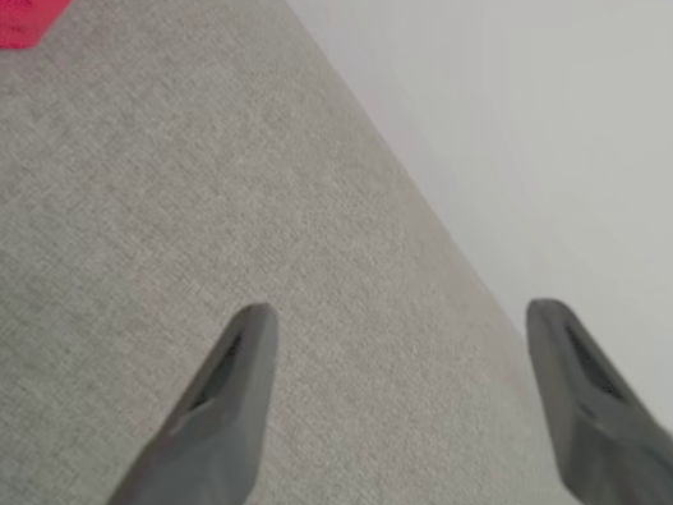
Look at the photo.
Which one is farther, camera-wise: the surface at (3, 393) or the surface at (539, 10)? the surface at (539, 10)
Need to know how much deeper the surface at (639, 206) is than the surface at (285, 115). 28.7 cm
Tell me how far it is between the surface at (639, 206) and the surface at (510, 115). 16.6 cm
Camera-wise, the surface at (590, 270) or the surface at (510, 115), which is closer? the surface at (510, 115)
need distance the surface at (539, 10) to the surface at (285, 115) 29.7 cm
Depth estimate for the surface at (317, 302), please. 26.6 cm
